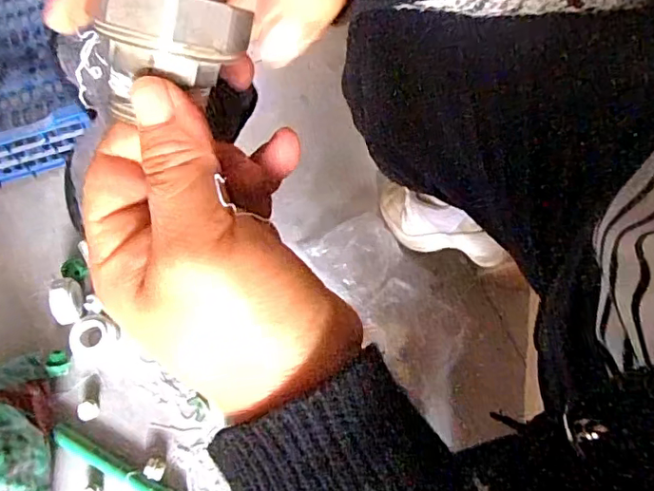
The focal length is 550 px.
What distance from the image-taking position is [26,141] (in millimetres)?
696

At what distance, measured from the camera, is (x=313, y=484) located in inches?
5.88

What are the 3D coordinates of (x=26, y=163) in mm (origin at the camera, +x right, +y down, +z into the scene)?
(-424, -115, 739)

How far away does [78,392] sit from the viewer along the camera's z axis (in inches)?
27.07

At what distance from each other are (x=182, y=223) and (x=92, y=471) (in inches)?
24.69

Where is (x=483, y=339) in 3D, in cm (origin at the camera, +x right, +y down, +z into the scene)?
(20.1, 12.1, 73.4)

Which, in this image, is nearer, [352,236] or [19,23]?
[352,236]

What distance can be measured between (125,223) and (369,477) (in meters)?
0.10

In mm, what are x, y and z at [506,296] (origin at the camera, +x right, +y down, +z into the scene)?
(242, 69, 770)

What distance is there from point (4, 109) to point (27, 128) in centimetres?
17.6

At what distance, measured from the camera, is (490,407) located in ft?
2.23

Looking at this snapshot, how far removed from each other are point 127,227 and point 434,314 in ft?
2.00

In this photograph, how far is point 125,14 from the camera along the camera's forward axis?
147 mm

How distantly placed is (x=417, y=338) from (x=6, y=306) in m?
0.56

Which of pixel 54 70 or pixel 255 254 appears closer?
pixel 255 254

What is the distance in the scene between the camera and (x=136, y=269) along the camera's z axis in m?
0.16

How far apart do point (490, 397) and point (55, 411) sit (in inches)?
21.06

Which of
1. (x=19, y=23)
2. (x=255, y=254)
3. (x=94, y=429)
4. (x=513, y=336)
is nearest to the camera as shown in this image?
(x=255, y=254)

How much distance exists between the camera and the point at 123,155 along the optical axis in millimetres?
170

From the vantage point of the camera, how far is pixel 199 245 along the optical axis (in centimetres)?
14.5

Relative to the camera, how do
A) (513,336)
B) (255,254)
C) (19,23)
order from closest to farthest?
(255,254) < (513,336) < (19,23)

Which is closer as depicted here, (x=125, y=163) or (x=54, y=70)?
(x=125, y=163)

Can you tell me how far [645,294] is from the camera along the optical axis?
205 mm
